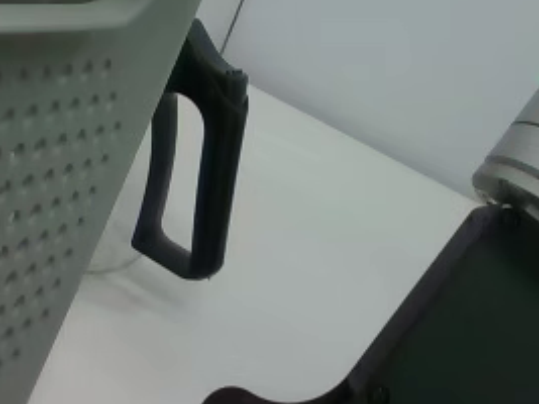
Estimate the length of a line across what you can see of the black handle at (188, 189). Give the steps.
True size ≈ 10.1 cm
Endpoints: (175, 273), (212, 43)
Size in the image = √((212 − 175)² + (273 − 43)²) = 233 px
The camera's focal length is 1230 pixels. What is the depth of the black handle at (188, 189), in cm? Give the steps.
Distance from the camera = focal length × true size / size in the image = 1230 × 10.1 / 233 = 53.3 cm
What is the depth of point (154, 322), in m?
0.523
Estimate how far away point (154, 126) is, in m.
0.524
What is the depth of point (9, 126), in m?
0.283
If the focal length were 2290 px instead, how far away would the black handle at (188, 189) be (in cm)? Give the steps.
Distance from the camera = focal length × true size / size in the image = 2290 × 10.1 / 233 = 99.3 cm
